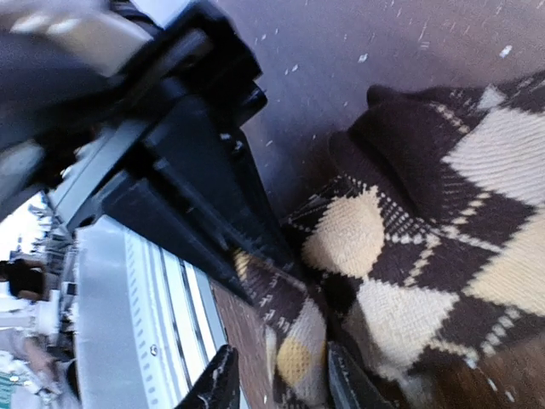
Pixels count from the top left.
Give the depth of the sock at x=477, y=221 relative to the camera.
79 mm
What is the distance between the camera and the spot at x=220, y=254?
100 mm
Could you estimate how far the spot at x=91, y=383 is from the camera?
353 mm
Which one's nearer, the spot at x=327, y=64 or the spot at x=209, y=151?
The spot at x=209, y=151
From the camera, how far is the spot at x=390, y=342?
87 mm
